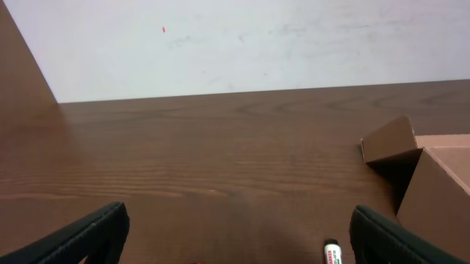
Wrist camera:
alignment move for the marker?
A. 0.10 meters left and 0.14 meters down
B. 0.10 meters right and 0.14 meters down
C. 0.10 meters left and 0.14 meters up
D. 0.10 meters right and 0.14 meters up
B. 0.10 meters right and 0.14 meters down
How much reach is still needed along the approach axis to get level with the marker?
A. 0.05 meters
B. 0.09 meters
B. 0.09 meters
